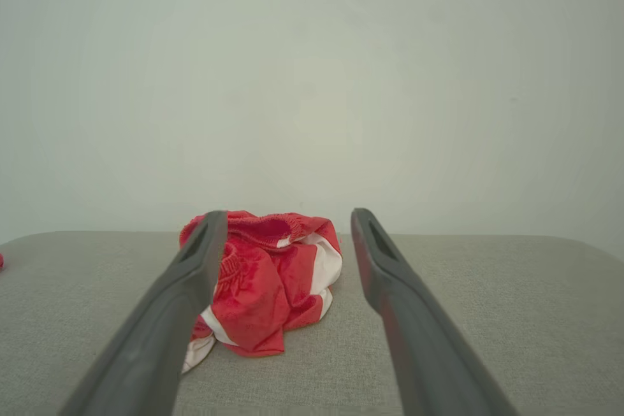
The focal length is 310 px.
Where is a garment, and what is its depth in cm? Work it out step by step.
Pixel: (281, 262)
Edge pixels: (250, 356), (293, 213)
Size in pixels = sqrt((293 - 250)^2 + (356 - 213)^2) = 149 px
Actual size: about 14.2 cm
Distance = focal length * actual size / size in pixels = 310 * 14.2 / 149 = 29.5 cm
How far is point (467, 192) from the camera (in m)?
0.62
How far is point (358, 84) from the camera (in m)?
0.59
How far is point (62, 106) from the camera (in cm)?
70.8
